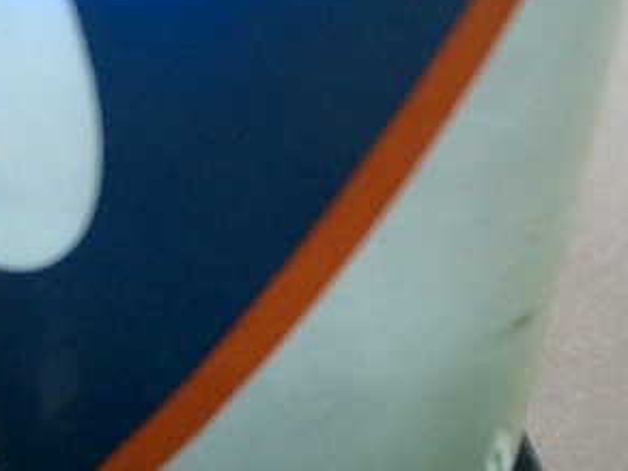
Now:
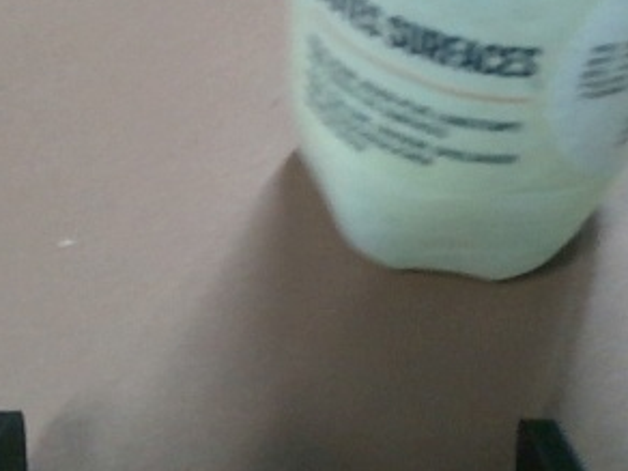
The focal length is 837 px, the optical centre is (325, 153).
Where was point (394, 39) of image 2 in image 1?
out of view
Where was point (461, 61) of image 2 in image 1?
out of view
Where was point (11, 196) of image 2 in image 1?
out of view
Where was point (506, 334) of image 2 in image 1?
out of view
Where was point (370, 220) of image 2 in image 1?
out of view
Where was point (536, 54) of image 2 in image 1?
out of view
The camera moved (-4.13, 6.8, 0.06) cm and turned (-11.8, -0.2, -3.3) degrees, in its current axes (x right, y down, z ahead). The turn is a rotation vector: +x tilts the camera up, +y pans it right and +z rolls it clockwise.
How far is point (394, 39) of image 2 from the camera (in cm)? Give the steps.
Match in image 1: out of view, so can't triangulate
Estimated depth ≈ 13.0 cm
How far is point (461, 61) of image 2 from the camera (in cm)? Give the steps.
Match in image 1: out of view, so can't triangulate
Estimated depth ≈ 12.7 cm
